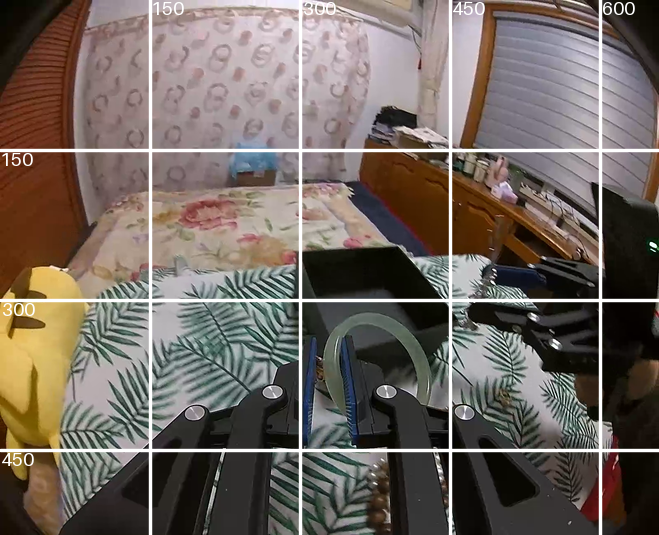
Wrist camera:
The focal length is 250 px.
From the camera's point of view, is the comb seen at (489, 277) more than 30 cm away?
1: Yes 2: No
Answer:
2
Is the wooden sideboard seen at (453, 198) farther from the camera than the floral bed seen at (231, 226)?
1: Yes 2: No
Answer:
1
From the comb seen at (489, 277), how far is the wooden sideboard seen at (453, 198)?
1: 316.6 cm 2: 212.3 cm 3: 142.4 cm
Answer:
3
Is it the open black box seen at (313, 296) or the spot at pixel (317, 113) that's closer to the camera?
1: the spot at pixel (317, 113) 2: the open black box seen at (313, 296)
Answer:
2
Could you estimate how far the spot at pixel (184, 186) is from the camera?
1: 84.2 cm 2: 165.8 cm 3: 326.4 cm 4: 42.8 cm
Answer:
2
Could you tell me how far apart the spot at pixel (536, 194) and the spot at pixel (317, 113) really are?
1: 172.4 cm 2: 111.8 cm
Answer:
1
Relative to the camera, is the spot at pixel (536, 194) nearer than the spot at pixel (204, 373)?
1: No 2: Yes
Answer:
1
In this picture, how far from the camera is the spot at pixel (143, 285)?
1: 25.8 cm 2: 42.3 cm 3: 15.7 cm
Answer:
1
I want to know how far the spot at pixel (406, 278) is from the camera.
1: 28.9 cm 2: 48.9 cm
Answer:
1
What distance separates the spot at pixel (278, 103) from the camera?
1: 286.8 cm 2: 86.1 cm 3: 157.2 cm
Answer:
3
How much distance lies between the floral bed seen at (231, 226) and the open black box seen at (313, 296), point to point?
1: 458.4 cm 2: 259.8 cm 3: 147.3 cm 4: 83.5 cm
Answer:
4
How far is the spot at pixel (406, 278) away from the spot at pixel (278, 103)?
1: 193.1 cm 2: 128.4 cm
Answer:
1
